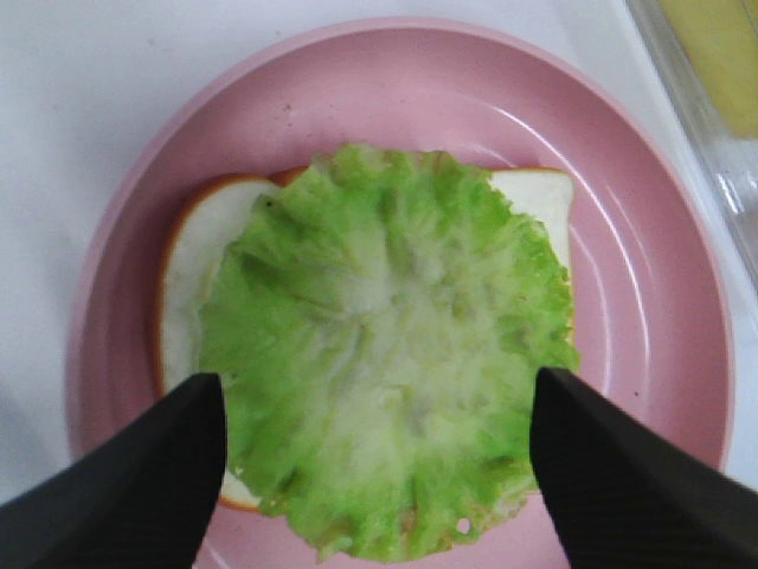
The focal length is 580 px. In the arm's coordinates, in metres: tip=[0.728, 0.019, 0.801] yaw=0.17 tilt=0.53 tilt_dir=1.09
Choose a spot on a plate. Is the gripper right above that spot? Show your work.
Plate: at (409, 83)
Spot straight below the gripper: (322, 381)
Error right in the picture ≈ 0.031 m
Error up in the picture ≈ 0.093 m
Picture right, in the arm's axes = (cos(yaw), sin(yaw)) = (cos(0.17), sin(0.17)) = (0.986, 0.169)
Picture up, in the arm's axes = (-sin(yaw), cos(yaw)) = (-0.169, 0.986)
Move = error right * picture right + error up * picture up = 0.031 * (0.986, 0.169) + 0.093 * (-0.169, 0.986) = (0.015, 0.097) m
New position = tip + move = (0.728, 0.019) + (0.015, 0.097) = (0.743, 0.116) m
Distance to move = sqrt(0.015^2 + 0.097^2) = 0.098 m
Lined up (within 0.02 m)? 0.098 >= 0.02, so no
